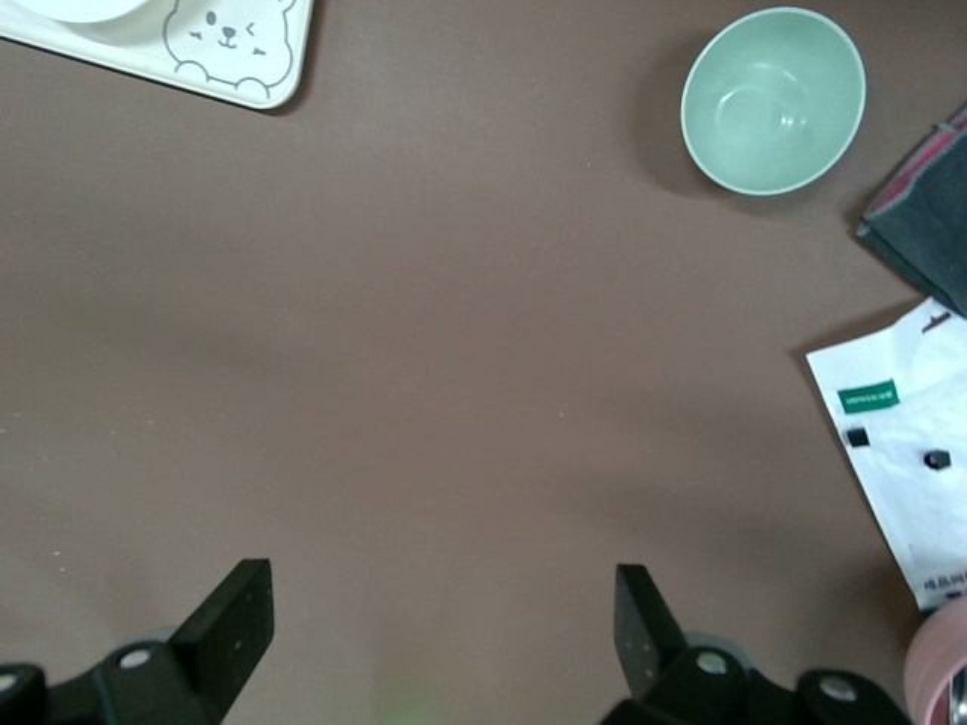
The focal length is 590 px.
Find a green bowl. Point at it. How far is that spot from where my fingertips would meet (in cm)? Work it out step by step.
Where the fingertips would meet: pixel (448, 577), depth ≈ 16.4 cm
Green bowl: pixel (771, 101), depth ≈ 43.5 cm
Forward = object depth − fingertip depth = 43.5 − 16.4 = 27.1 cm
Right of the fingertips ≈ 22.4 cm
Down from the fingertips ≈ -25.7 cm
Total distance = √(forward² + right² + down²) = √(27.1² + 22.4² + (-25.7)²) = 43.6 cm
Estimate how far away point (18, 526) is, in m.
0.64
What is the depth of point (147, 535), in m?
0.62
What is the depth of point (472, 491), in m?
0.56
